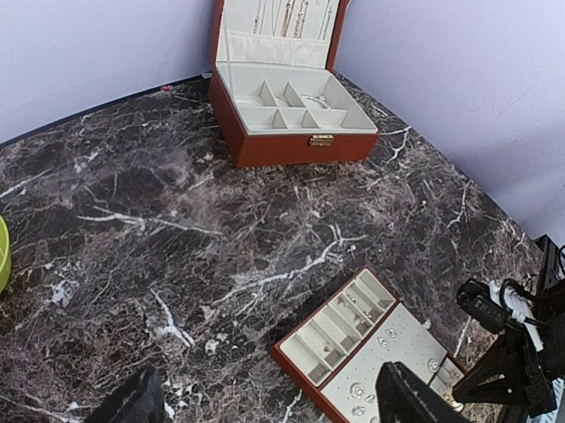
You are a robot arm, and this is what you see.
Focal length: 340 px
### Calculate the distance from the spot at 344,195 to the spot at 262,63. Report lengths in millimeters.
266 millimetres.

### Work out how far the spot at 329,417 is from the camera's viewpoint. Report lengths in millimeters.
293 millimetres.

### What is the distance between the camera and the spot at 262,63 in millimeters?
550 millimetres.

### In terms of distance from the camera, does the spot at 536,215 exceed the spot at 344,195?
Yep.

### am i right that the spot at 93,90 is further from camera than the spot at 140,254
Yep.

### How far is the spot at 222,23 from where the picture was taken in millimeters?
473 millimetres.

